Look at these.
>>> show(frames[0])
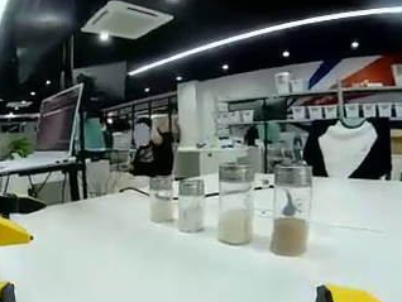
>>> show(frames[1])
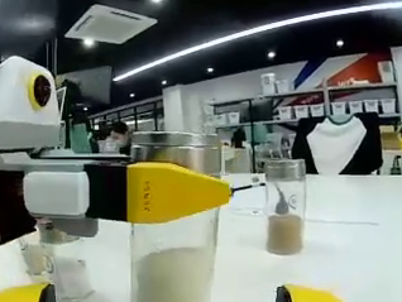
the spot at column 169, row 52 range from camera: 4.93 m
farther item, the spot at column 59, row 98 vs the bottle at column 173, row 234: the spot at column 59, row 98
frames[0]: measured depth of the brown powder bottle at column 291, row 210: 0.34 m
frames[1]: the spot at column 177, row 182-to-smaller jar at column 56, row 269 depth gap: 0.09 m
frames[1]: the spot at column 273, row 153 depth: 4.94 m
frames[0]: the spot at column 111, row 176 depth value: 2.18 m
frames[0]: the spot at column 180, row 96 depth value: 5.69 m
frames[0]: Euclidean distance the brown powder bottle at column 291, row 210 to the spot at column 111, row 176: 2.04 m
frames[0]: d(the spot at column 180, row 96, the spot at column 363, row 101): 3.75 m
